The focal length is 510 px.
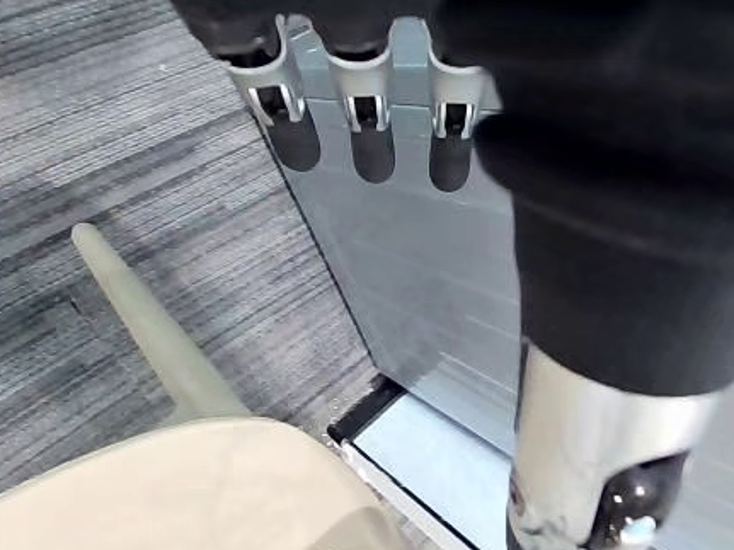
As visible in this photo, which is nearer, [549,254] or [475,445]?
[549,254]

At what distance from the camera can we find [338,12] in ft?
0.23

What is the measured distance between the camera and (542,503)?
9.0 centimetres

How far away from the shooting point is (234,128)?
2.102 ft

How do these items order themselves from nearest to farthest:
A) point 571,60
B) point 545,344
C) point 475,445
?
point 571,60 → point 545,344 → point 475,445

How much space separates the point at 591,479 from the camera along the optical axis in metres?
0.08

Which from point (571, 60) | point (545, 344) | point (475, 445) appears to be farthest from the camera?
point (475, 445)

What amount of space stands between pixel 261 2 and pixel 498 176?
39 mm

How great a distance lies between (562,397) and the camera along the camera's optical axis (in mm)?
75

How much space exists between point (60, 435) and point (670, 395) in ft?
2.19

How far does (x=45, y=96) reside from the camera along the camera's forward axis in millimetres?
548

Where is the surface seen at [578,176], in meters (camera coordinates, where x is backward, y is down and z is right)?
(-0.055, -0.011, 0.023)

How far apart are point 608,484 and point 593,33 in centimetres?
6.8

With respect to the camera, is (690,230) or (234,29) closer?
(690,230)

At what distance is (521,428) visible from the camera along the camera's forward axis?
0.09m

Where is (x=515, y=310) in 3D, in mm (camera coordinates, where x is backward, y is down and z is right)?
(-415, 30, 123)

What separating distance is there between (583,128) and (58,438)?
0.68 m

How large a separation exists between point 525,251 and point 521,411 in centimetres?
3.4

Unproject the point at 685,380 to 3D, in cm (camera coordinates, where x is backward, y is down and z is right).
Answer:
(-6.4, 1.4, 4.3)

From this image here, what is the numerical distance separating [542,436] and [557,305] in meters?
0.03

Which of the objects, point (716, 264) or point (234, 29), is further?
point (234, 29)

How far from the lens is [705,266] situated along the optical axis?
0.05 meters

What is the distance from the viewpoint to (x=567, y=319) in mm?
66
